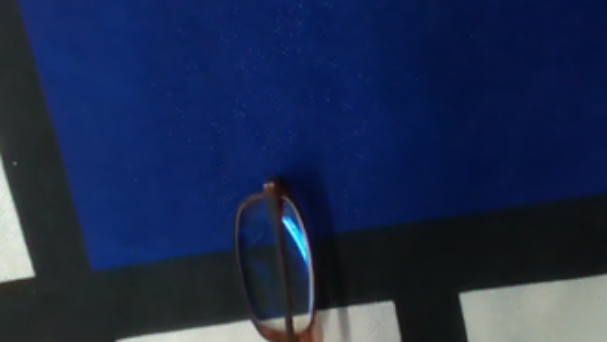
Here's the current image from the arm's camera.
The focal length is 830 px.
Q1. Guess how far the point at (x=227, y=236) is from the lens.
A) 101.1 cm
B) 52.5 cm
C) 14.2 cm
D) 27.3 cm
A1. D) 27.3 cm

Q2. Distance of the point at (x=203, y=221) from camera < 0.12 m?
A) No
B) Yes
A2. A) No

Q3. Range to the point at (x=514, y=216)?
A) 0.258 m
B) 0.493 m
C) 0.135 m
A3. A) 0.258 m

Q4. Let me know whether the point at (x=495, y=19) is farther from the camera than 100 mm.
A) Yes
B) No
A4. A) Yes

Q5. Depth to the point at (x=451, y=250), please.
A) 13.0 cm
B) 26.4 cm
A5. B) 26.4 cm

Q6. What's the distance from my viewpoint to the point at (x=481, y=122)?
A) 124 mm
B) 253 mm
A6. B) 253 mm

